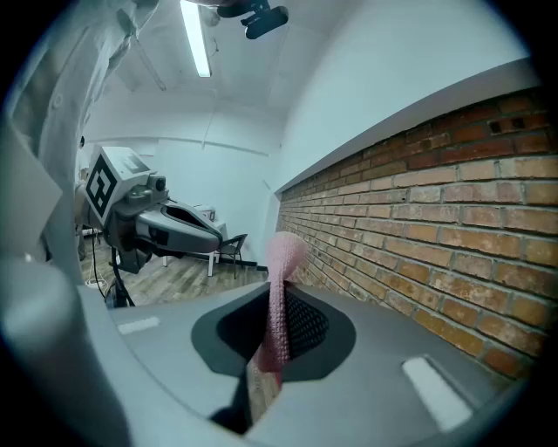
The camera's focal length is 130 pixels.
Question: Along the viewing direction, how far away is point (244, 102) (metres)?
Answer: 2.1 metres

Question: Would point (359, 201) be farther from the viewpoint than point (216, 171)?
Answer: nope

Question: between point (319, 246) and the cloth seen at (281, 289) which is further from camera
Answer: point (319, 246)

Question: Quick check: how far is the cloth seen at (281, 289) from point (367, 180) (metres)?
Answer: 0.7 metres

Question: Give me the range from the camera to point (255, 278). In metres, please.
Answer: 2.0 metres

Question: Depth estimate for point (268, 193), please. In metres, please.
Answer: 2.4 metres

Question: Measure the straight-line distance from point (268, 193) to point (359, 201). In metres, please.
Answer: 1.9 metres

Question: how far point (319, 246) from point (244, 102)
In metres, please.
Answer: 3.1 metres

